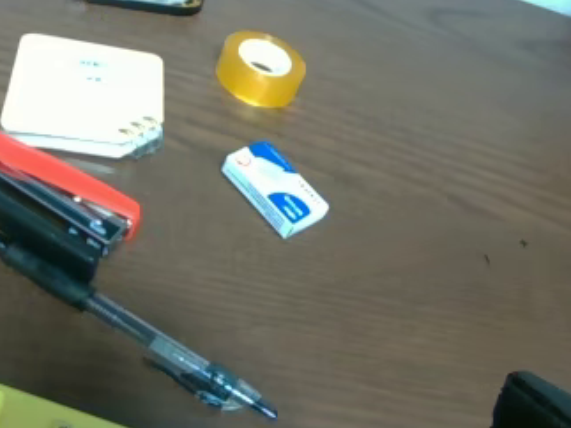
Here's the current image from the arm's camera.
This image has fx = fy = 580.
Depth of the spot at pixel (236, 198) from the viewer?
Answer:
30.4 centimetres
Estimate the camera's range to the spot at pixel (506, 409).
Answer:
9.7 centimetres
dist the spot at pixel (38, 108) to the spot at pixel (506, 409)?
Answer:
25.1 centimetres
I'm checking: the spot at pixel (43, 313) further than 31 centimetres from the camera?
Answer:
nope
